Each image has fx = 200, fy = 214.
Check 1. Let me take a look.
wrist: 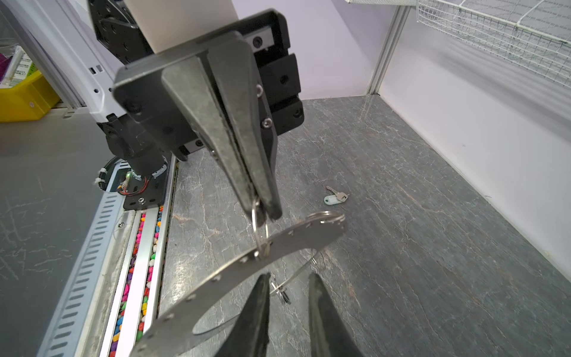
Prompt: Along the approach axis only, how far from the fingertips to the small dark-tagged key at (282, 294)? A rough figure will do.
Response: 14 cm.

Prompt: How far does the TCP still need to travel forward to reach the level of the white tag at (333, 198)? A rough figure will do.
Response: 31 cm.

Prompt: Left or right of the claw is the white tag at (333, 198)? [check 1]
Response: Right.

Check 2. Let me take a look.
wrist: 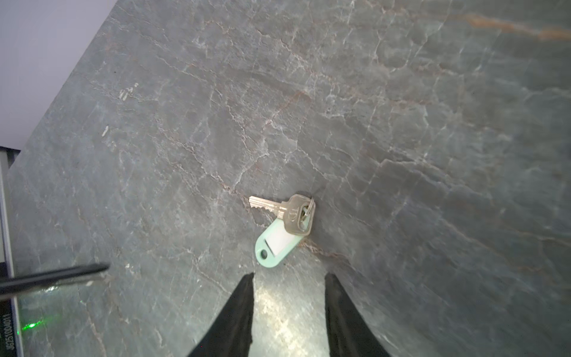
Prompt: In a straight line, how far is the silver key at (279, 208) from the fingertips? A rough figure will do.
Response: 5 cm.

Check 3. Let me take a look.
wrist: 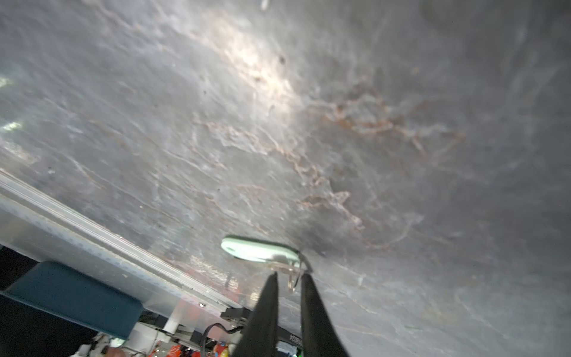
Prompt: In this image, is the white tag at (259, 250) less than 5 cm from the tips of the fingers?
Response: Yes.

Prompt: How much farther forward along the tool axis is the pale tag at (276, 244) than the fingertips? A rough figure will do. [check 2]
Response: 4 cm.

